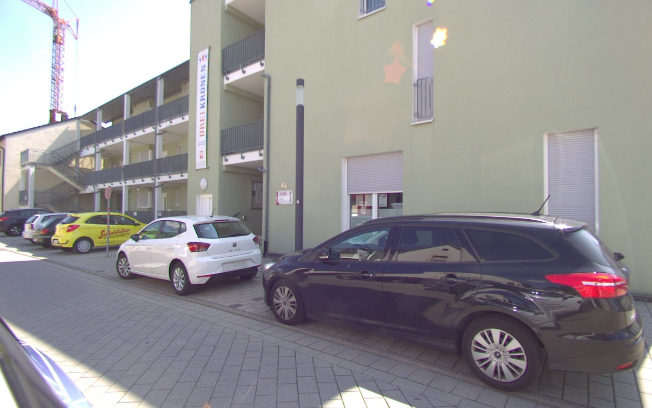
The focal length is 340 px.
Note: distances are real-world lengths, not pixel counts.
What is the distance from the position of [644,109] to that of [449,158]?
10.3ft

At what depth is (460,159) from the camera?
7.24 m

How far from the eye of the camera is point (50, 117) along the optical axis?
41345mm

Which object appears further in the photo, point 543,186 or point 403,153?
point 403,153

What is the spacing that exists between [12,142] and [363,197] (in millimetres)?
31350

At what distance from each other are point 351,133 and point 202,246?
16.1ft

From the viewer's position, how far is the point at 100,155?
87.0 feet

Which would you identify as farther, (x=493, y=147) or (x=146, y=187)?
(x=146, y=187)

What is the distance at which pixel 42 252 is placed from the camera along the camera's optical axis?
13.6 meters

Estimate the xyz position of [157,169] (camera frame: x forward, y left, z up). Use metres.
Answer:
(20.00, 9.66, 1.92)

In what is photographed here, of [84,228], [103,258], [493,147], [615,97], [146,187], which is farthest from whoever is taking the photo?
[146,187]

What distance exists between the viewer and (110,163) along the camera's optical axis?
30687mm

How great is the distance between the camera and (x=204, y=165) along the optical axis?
43.6 ft

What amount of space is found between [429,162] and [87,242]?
12571 millimetres

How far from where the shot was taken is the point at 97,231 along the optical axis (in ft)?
42.9

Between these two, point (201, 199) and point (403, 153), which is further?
point (201, 199)

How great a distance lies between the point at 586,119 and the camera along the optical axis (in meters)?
5.95

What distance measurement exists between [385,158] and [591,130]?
408cm

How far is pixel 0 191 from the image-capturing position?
89.2 ft

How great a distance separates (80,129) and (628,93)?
36123 mm

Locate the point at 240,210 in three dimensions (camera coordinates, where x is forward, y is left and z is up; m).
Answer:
(13.58, 3.20, -0.31)

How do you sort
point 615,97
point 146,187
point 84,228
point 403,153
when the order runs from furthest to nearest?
point 146,187, point 84,228, point 403,153, point 615,97

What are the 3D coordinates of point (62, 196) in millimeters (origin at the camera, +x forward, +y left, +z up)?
(28331, 21617, 523)
